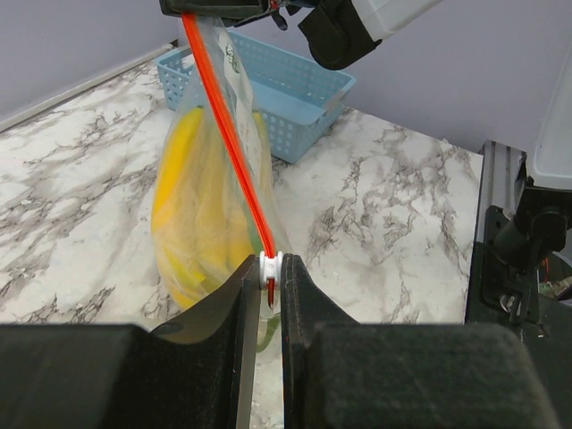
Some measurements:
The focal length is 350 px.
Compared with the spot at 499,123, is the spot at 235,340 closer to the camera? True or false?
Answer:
True
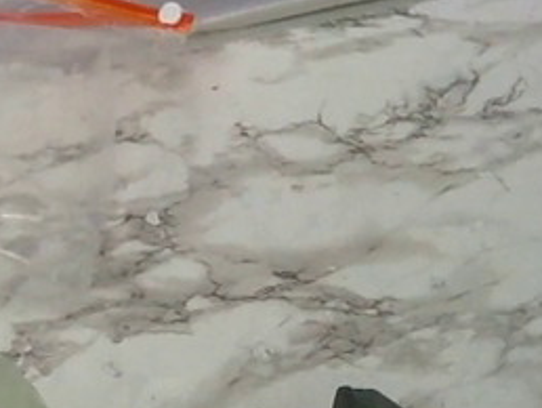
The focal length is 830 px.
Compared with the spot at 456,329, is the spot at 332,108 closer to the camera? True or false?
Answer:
False
